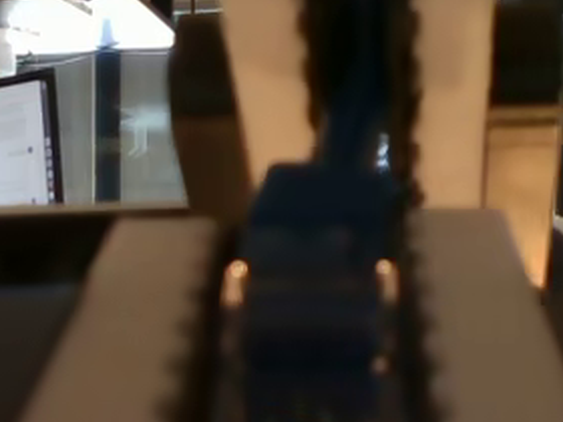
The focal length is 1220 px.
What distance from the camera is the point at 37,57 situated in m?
2.180

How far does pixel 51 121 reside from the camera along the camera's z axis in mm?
1995

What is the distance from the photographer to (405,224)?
0.385ft

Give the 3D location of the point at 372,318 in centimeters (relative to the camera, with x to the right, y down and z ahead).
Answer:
(0.8, 0.9, 10.2)

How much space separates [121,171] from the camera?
9.064 feet

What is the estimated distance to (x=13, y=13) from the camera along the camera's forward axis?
1934 mm

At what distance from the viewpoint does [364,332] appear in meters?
0.101

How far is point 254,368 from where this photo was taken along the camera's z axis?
10.2 cm

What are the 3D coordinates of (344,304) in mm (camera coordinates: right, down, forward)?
(5, 8, 103)

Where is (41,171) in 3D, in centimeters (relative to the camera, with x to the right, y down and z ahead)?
(-38.7, -6.3, 199.5)

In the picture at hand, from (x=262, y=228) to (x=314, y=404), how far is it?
0.077 ft

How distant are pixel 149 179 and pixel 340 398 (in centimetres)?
280.1

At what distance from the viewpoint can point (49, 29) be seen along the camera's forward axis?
2.023 m

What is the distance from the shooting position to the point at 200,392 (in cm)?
9.0
